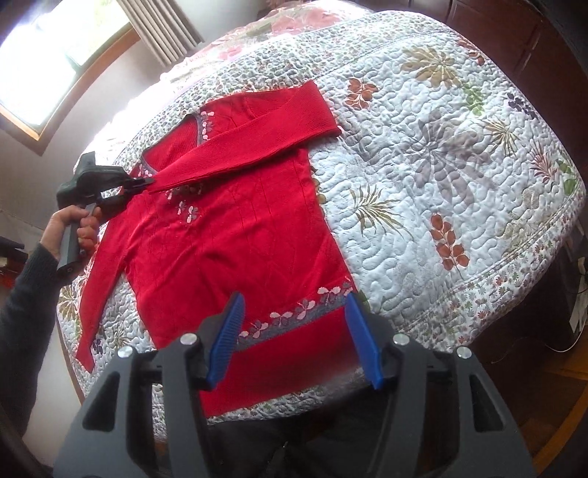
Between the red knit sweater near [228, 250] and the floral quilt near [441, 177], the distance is 37 centimetres.
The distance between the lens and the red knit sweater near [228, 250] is 34 centimetres.
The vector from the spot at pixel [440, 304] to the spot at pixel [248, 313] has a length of 30 centimetres.
